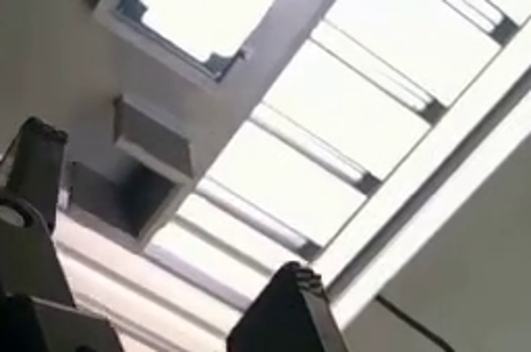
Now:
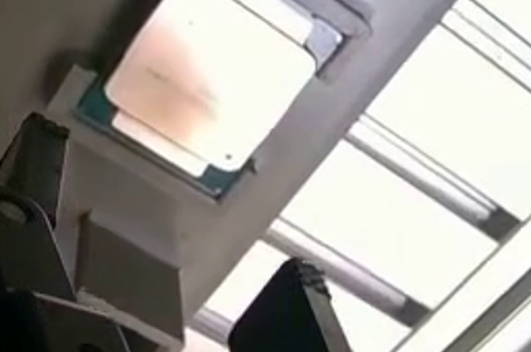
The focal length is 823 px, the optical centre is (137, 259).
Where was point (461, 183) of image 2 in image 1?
[403, 78]
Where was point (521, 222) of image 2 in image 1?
[447, 108]
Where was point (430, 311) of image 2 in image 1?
[380, 182]
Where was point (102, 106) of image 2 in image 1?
[135, 7]
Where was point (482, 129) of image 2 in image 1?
[413, 33]
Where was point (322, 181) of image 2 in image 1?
[294, 71]
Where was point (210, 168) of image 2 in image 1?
[212, 55]
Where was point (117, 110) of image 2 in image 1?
[145, 10]
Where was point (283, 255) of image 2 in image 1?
[266, 134]
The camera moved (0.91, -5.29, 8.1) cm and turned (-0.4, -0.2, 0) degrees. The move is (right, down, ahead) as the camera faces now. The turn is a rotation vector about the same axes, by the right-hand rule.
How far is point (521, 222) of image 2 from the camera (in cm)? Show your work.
Match in image 1: (447, 108)
Lens distortion: small
Corrected for the turn = (447, 108) rotated by (0.4, 0.2, 0) degrees = (451, 102)
Shift in y = 102 - 222 = -120 px
Pixels from centre = 102 - 259 = -157 px
Depth = (focal length * move down - pixels from centre * move ahead) / shift = (823 * (-5.29) - (-157) * 8.1) / (-120) = (-4353.67 - (-1271.7)) / (-120) = -3081.97 / (-120) = 25.7 cm
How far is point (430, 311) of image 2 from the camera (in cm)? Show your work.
Match in image 1: (380, 182)
Lens distortion: small
Corrected for the turn = (380, 182) rotated by (0.4, 0.2, 0) degrees = (383, 176)
Shift in y = 176 - 311 = -135 px
Pixels from centre = 176 - 259 = -83 px
Depth = (focal length * move down - pixels from centre * move ahead) / shift = (823 * (-5.29) - (-83) * 8.1) / (-135) = (-4353.67 - (-672.3)) / (-135) = -3681.37 / (-135) = 27.3 cm
